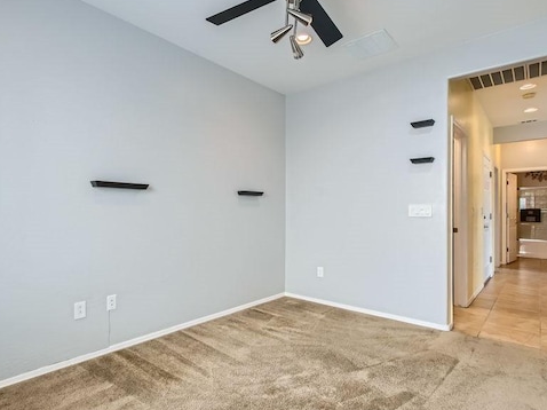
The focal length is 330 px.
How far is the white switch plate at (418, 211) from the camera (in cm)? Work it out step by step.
Endpoints: (408, 210), (432, 210)
Actual size: about 23.3 cm
Size in pixels = 432 - 408 = 24 px
Depth = focal length * actual size / size in pixels = 330 * 23.3 / 24 = 320.4 cm
